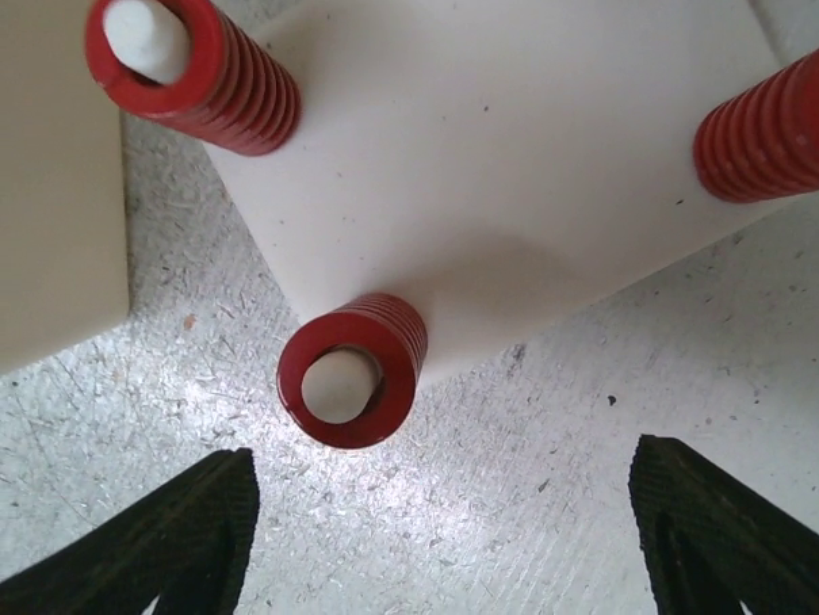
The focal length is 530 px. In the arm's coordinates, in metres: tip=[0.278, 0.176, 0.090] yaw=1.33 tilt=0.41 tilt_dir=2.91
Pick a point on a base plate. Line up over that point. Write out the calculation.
Base plate: at (542, 128)
Spot straight below the gripper: (438, 374)
Offset right in the image ≈ 0.032 m
Offset up in the image ≈ 0.078 m
Image right, in the arm's axes = (cos(yaw), sin(yaw)) = (cos(1.33), sin(1.33)) = (0.238, 0.971)
Image up, in the arm's axes = (-sin(yaw), cos(yaw)) = (-0.971, 0.238)
Move = offset right · image right + offset up · image up = 0.032 · (0.238, 0.971) + 0.078 · (-0.971, 0.238) = (-0.068, 0.050) m
Goal = tip + move = (0.278, 0.176) + (-0.068, 0.050) = (0.210, 0.226) m
Length of the move = √((-0.068)² + 0.050²) = 0.084 m
Lined up to begin with (within 0.02 m)? 0.084 ≥ 0.02, so no
